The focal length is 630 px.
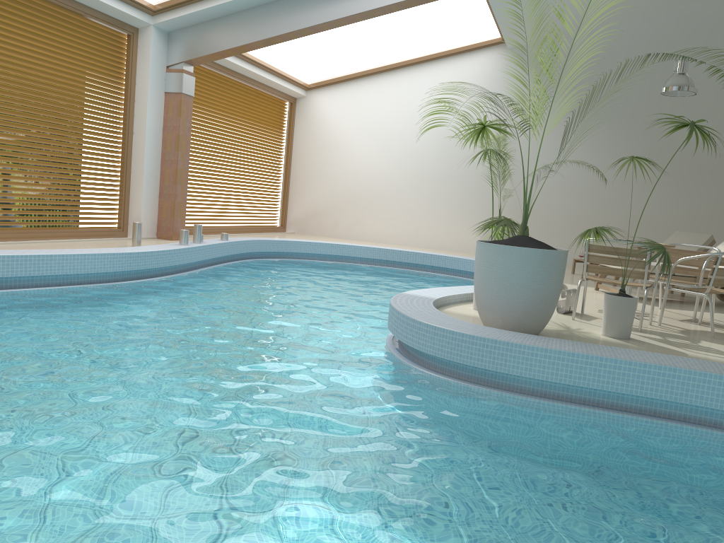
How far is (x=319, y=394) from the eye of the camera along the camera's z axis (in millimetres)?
3561

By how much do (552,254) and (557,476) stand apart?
1939mm

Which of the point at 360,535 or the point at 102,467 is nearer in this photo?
the point at 360,535

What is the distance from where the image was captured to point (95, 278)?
6541 millimetres

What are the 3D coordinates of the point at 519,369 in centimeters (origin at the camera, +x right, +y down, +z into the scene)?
(97, 61, 388)

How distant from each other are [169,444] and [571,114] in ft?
37.2

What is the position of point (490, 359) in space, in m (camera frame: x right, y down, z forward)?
(0.81, 0.56, 3.95)

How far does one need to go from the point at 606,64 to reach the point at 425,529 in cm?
1173

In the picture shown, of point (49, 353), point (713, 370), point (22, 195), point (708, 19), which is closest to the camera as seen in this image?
point (713, 370)

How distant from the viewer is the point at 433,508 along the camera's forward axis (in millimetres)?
2336

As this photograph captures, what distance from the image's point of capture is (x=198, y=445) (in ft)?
8.87

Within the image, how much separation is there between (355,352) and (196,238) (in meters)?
4.57

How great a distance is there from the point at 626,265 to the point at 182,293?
14.0 feet

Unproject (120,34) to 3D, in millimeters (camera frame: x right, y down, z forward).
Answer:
(-3471, -3410, 9013)

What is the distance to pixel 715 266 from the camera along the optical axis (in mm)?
5799

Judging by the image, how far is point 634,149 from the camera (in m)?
11.9

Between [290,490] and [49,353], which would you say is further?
[49,353]

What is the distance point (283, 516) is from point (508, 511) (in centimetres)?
85

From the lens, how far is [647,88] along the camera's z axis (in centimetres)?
1172

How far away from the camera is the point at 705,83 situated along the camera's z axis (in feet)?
37.4

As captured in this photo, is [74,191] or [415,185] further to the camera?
[415,185]

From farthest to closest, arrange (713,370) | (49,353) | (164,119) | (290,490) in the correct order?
1. (164,119)
2. (49,353)
3. (713,370)
4. (290,490)

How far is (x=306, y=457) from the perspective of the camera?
106 inches
